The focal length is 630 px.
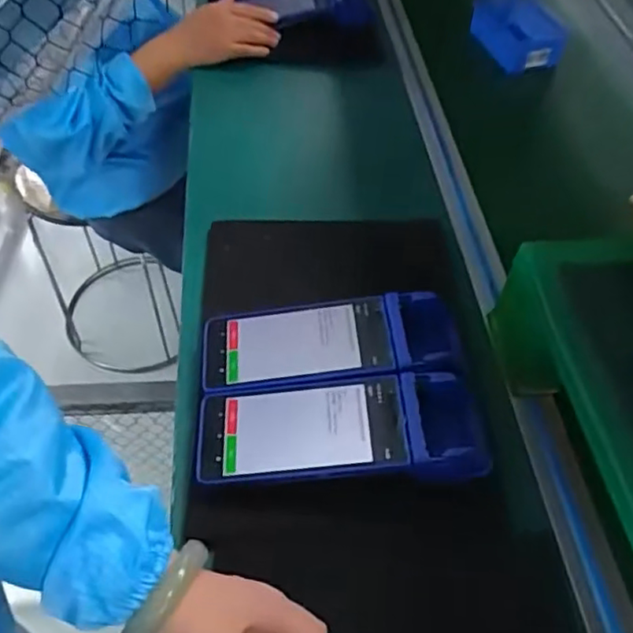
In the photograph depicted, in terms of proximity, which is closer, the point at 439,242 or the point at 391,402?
the point at 391,402

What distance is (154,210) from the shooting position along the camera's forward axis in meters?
1.057

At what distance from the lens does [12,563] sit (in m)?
0.333

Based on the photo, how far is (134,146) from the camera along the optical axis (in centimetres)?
96.7

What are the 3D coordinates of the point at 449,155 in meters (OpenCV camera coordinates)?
(0.173, -0.210, 0.814)

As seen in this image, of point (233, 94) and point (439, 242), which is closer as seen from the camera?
point (439, 242)

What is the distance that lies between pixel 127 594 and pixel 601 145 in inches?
44.47

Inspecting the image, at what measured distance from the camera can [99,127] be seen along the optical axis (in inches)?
33.03

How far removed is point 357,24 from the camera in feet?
2.966

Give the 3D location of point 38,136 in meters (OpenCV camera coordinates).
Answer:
(-0.366, -0.237, 0.824)

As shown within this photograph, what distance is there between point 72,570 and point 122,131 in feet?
2.234

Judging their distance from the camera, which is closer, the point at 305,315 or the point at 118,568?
the point at 118,568

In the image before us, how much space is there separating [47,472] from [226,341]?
9.50 inches

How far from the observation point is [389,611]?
45.9cm

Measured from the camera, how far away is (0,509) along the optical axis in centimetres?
32.3

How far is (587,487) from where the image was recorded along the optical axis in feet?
1.815

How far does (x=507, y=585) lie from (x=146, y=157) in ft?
2.638

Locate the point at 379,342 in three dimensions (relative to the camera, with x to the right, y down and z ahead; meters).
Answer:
(0.057, 0.024, 0.558)

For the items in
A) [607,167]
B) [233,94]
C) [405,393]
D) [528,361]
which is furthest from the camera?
[607,167]

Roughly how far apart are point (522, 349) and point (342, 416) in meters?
0.179

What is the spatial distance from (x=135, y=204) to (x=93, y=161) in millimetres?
144

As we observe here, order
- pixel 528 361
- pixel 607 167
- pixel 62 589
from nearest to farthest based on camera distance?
1. pixel 62 589
2. pixel 528 361
3. pixel 607 167

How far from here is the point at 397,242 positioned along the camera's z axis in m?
0.680
